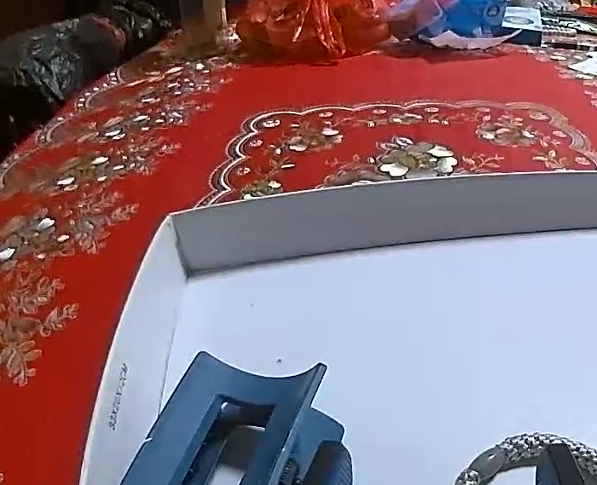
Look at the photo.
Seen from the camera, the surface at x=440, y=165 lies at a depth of 34.1 cm.
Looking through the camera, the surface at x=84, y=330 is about 24.7 cm away.
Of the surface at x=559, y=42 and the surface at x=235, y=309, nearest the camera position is the surface at x=235, y=309.
